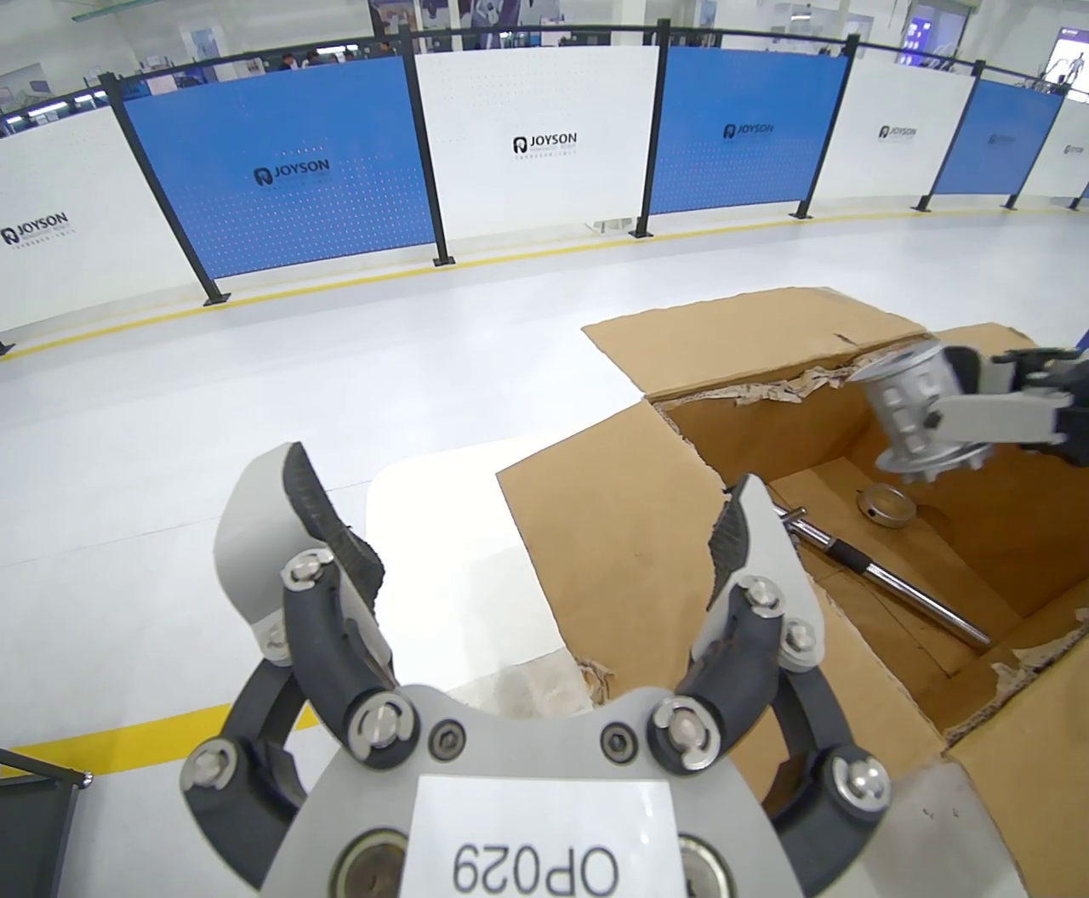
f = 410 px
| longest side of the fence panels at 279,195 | 1391 millimeters. |
